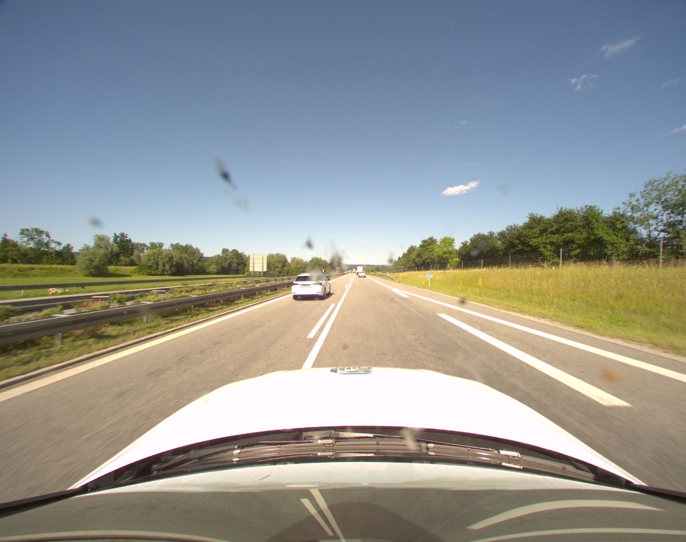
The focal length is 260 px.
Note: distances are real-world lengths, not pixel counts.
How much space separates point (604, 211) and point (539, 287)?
37.6 metres

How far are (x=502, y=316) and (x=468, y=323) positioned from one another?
70.7 inches

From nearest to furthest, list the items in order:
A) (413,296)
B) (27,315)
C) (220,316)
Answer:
(27,315)
(220,316)
(413,296)

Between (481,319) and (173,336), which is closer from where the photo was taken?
(173,336)

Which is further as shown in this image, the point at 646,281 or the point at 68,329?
the point at 646,281

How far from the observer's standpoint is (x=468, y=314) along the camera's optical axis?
8.73 m

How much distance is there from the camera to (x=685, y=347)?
4.71 meters

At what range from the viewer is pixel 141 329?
6.45 metres

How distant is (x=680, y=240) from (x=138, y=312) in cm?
5163

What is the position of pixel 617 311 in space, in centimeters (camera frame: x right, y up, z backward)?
(935, -142, -890)

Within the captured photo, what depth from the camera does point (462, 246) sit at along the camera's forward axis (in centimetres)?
7284

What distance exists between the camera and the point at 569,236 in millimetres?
39880

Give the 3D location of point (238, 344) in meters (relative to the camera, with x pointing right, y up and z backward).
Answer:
(-2.32, -1.57, -5.47)

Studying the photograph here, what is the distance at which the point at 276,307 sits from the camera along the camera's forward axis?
11205 mm

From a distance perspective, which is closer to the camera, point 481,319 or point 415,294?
point 481,319

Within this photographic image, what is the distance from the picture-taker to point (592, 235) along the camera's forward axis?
3730cm

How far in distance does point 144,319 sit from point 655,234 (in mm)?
52065

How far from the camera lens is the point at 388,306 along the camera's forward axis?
11032mm

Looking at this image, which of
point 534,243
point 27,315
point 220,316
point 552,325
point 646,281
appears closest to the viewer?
point 27,315

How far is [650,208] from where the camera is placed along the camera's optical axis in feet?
109

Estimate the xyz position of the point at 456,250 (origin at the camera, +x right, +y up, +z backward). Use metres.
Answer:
(32.27, 5.50, -76.27)

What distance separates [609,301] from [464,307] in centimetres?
516

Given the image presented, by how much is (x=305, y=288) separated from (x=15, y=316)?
25.9 feet
